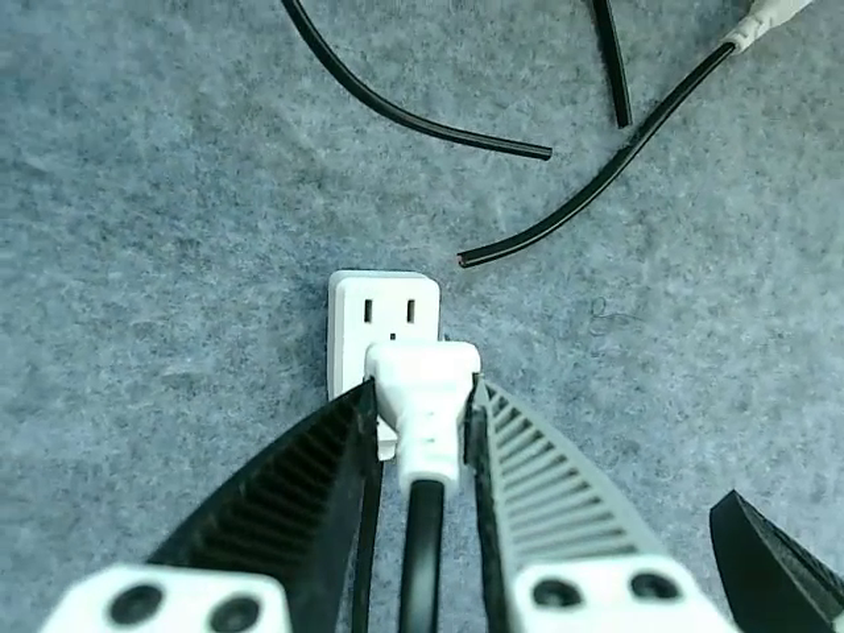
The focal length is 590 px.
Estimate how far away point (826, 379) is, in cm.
24.5
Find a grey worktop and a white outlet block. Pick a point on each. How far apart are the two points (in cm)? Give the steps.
Grey worktop: pixel (160, 264), depth ≈ 16.4 cm
White outlet block: pixel (384, 310), depth ≈ 16.2 cm
Difference across the image ≈ 6.3 cm
Depth difference = 16.4 - 16.2 = 0.2 cm
Distance = √(difference across the image² + depth difference²) = √(6.3² + 0.2²) = 6.3 cm
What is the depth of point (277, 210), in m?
0.172
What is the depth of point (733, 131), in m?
0.223
